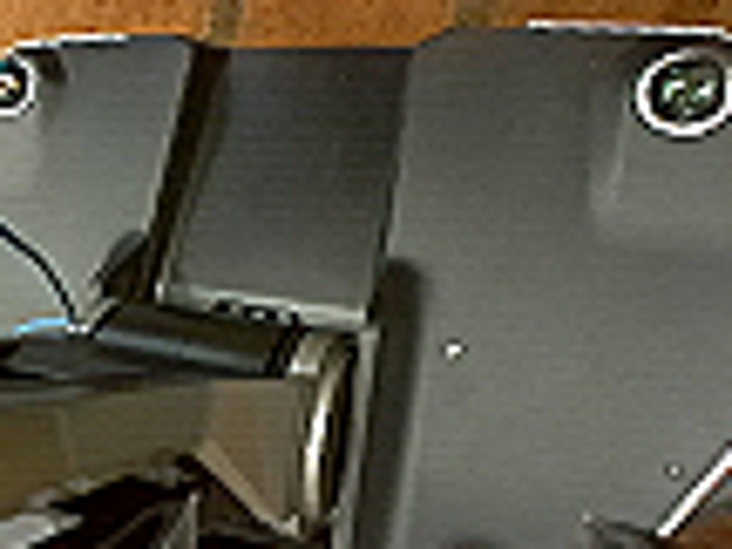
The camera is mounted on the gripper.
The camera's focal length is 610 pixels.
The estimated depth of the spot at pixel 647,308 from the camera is 39.3 centimetres.
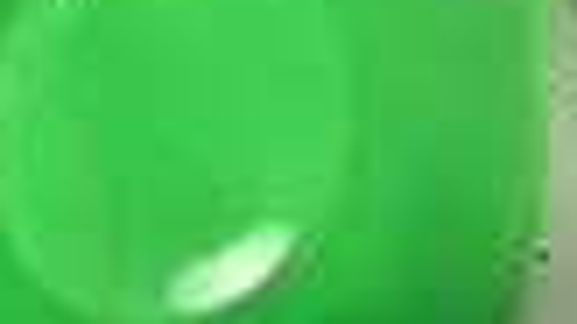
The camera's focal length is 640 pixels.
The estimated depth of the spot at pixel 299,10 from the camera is 16.2 centimetres.
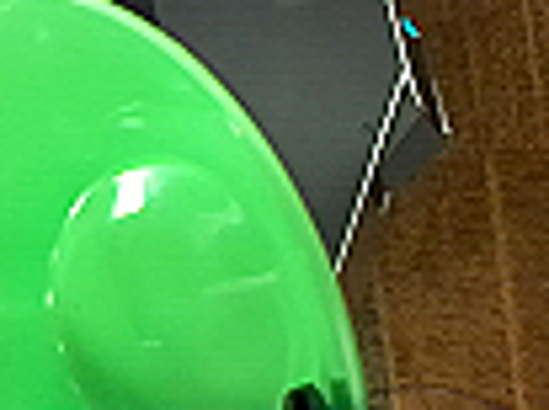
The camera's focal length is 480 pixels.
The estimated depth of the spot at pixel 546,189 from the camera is 68.9 centimetres.
